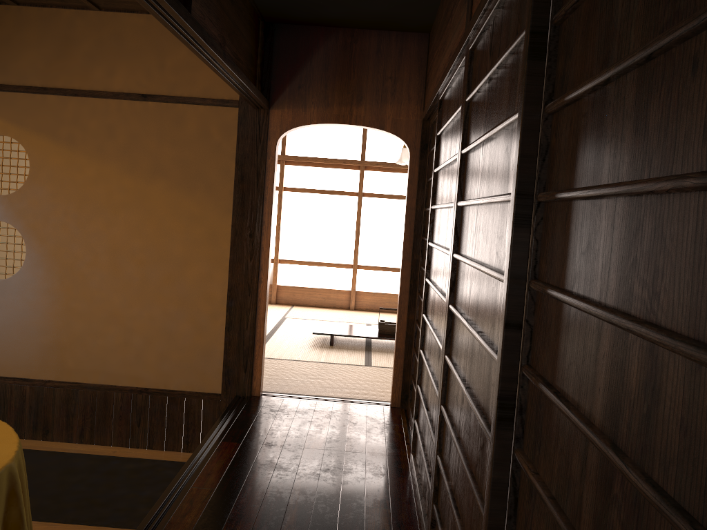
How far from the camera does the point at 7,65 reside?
424cm

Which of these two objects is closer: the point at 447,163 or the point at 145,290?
the point at 447,163

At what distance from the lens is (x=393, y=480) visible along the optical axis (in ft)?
10.2

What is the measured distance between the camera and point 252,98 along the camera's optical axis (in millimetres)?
3837

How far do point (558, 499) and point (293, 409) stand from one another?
123 inches

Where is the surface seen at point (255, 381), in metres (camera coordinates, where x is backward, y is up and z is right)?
(-4.30, -0.95, -0.69)

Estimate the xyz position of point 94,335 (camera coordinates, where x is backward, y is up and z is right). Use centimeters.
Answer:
(-432, -62, -182)

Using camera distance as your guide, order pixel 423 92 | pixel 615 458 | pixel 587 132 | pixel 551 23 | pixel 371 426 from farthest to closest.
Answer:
pixel 423 92, pixel 371 426, pixel 551 23, pixel 587 132, pixel 615 458

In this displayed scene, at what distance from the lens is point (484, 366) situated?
1.65 meters

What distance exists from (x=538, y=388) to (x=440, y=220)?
1724 mm

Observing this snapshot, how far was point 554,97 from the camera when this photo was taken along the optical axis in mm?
1330

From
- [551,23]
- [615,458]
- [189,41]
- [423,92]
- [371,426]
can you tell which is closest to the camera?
[615,458]

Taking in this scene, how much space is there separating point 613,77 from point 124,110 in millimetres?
3872

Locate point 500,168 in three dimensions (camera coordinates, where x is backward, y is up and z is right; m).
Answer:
(-1.63, 0.21, 0.39)

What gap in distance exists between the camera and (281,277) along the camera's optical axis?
1253cm

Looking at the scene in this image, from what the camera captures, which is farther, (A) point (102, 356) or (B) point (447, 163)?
(A) point (102, 356)

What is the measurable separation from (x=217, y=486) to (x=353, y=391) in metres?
1.82

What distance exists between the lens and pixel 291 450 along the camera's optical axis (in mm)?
3381

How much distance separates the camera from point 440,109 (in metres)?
3.21

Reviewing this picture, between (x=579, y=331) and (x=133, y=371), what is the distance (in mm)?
3863

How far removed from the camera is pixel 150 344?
4311 mm

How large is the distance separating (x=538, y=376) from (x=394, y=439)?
256 cm

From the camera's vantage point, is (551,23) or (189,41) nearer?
(551,23)
